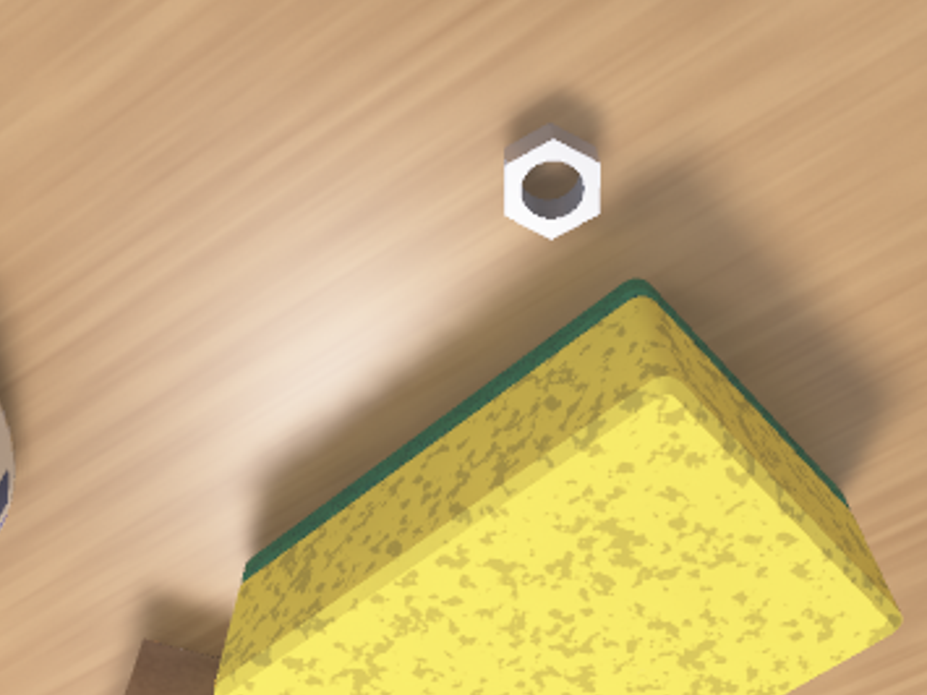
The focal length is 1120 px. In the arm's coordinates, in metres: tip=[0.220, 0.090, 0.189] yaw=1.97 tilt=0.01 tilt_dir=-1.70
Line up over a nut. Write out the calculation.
Nut: pixel (565, 205)
Where the gripper would land: (453, 127)
Error right in the image ≈ 0.020 m
Error up in the image ≈ -0.013 m
Image right, in the arm's axes = (cos(yaw), sin(yaw)) = (cos(1.97), sin(1.97)) = (-0.389, 0.921)
Image up, in the arm's axes = (-sin(yaw), cos(yaw)) = (-0.921, -0.389)
Move = error right * image right + error up * image up = 0.020 * (-0.389, 0.921) + (-0.013) * (-0.921, -0.389) = (0.004, 0.023) m
Goal = tip + move = (0.220, 0.090) + (0.004, 0.023) = (0.224, 0.113) m
Distance to move = sqrt(0.004^2 + 0.023^2) = 0.023 m
Already lined up (within 0.02 m)? 0.023 >= 0.02, so no
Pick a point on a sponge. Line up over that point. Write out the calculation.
Sponge: pixel (552, 589)
Where the gripper would land: (453, 127)
Error right in the image ≈ 0.018 m
Error up in the image ≈ -0.071 m
Image right, in the arm's axes = (cos(yaw), sin(yaw)) = (cos(1.97), sin(1.97)) = (-0.389, 0.921)
Image up, in the arm's axes = (-sin(yaw), cos(yaw)) = (-0.921, -0.389)
Move = error right * image right + error up * image up = 0.018 * (-0.389, 0.921) + (-0.071) * (-0.921, -0.389) = (0.058, 0.044) m
Goal = tip + move = (0.220, 0.090) + (0.058, 0.044) = (0.278, 0.134) m
Distance to move = sqrt(0.058^2 + 0.044^2) = 0.073 m
Already lined up (within 0.02 m)? 0.073 >= 0.02, so no
